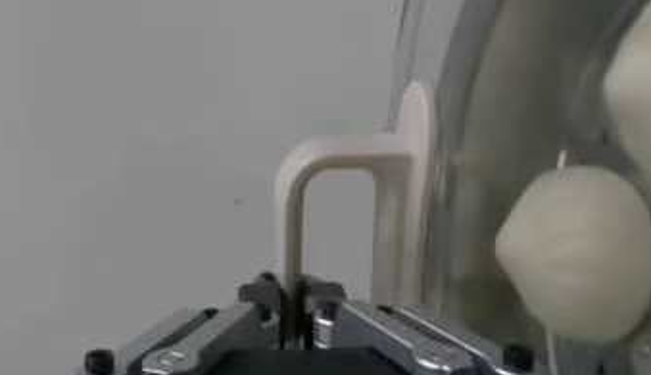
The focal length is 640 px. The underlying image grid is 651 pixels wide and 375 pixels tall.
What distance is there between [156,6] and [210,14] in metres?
0.043

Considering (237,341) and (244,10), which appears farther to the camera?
(244,10)

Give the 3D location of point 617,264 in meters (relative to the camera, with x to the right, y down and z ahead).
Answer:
(0.121, 0.031, 0.283)

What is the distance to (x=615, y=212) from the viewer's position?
0.935 ft

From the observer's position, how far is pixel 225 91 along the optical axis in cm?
49.4

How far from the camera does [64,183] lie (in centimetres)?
48.7

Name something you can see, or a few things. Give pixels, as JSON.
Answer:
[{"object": "glass lid", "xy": [538, 12]}]

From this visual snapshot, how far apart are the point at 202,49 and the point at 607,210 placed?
31.8 cm

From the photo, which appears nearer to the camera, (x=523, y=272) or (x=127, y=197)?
(x=523, y=272)

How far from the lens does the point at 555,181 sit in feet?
1.008

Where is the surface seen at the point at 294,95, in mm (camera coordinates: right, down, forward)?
(-26, -74, 503)

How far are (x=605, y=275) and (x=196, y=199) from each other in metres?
0.312

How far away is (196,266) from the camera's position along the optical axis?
0.512 meters

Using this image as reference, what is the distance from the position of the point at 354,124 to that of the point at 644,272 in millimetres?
271

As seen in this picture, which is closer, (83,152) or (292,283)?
(292,283)

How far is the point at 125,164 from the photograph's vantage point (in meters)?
0.492

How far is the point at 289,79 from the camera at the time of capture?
0.500 metres

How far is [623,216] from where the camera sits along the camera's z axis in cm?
28.4
